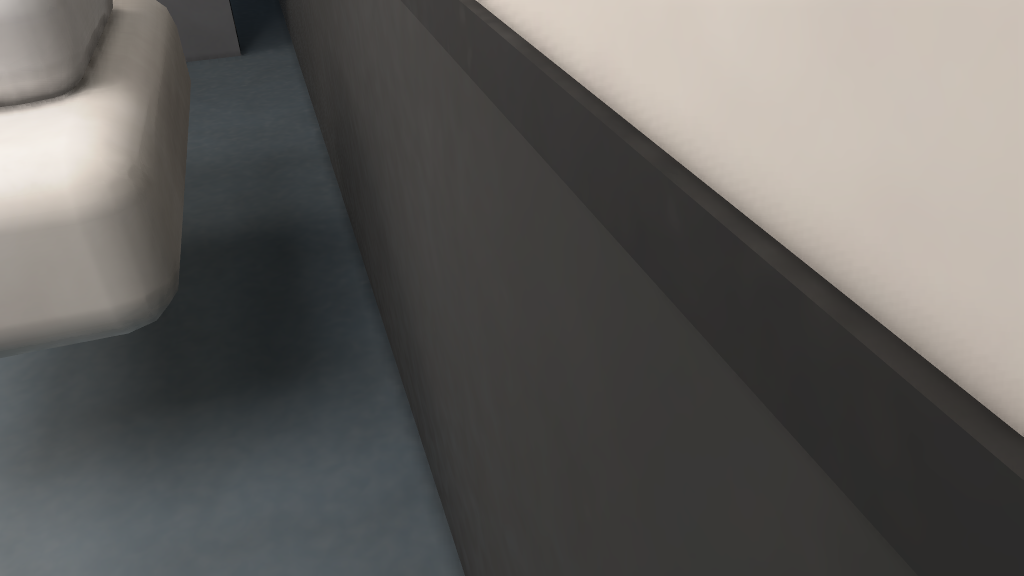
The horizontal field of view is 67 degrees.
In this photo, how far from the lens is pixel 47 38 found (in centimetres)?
162.3

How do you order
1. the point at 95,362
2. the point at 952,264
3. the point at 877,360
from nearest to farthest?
the point at 952,264 < the point at 877,360 < the point at 95,362

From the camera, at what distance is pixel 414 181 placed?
129.9 cm

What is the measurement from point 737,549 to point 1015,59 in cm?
29.7

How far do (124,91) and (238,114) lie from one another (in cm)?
245.0

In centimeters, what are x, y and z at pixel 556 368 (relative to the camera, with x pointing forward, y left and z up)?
(70.8, -4.0, -7.3)

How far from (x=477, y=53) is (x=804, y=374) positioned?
510mm

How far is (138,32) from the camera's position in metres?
2.216

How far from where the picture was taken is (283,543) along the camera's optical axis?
5.863 ft

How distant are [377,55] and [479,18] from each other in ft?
2.529

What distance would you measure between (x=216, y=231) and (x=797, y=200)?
9.864 ft

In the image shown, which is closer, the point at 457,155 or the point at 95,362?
the point at 457,155

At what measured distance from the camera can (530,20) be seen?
24.65 inches

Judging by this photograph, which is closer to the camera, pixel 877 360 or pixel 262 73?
pixel 877 360

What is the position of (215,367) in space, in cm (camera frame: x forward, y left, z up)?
(233.7, 88.8, -23.8)

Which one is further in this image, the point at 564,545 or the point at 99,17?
the point at 99,17

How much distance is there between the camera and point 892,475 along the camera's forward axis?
0.292 m

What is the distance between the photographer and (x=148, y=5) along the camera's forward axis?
98.76 inches

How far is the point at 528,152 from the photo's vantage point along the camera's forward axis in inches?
26.09

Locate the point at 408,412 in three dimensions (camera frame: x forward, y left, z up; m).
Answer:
(2.146, 0.285, -0.342)

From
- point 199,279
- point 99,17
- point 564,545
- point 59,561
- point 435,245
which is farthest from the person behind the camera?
point 199,279

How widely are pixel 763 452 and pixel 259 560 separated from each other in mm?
1617

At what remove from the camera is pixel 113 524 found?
72.74 inches
